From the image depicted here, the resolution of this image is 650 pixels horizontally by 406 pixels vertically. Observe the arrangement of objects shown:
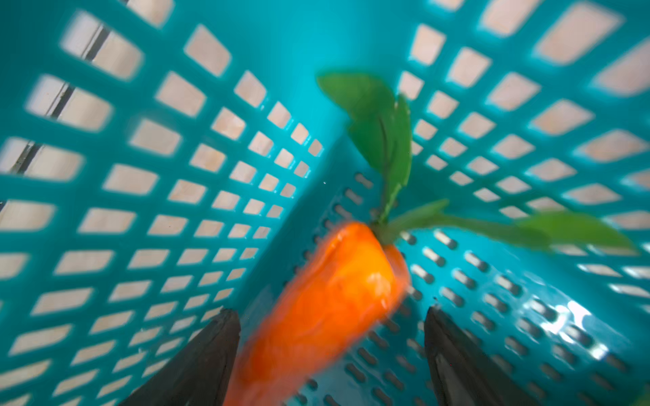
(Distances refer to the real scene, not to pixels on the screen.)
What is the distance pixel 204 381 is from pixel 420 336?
12.6cm

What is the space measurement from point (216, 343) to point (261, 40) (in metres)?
0.094

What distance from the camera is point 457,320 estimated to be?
5.60 inches

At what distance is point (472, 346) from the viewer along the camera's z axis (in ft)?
0.234

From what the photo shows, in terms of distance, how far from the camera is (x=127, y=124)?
0.214 ft

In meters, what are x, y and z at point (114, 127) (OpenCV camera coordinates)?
(-0.060, -0.017, 0.063)

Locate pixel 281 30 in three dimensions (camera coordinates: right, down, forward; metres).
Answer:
(-0.014, -0.046, 0.069)

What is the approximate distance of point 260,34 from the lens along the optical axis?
6.8 centimetres

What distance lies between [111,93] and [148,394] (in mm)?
72

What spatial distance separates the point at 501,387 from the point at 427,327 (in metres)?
0.035

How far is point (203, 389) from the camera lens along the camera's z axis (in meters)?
0.074

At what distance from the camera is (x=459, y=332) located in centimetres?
7.7

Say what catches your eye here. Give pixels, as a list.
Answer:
- carrot [338,274]

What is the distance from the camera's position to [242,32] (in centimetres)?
6.6

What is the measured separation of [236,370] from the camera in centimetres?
10.3
